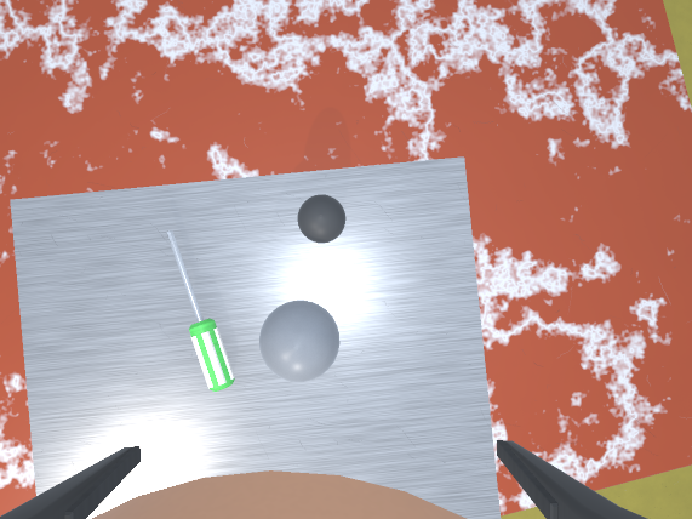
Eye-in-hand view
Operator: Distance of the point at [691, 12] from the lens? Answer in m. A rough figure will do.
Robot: Estimated at 1.22m.
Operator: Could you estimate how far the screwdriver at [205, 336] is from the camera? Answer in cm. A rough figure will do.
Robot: Looks like 33cm.
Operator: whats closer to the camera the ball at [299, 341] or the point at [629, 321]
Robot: The ball at [299, 341], I think.
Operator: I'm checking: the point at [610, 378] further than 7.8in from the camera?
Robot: yes
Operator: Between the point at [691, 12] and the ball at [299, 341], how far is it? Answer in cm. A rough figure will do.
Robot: Looks like 164cm.
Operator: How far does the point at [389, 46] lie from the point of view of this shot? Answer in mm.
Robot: Around 368mm.
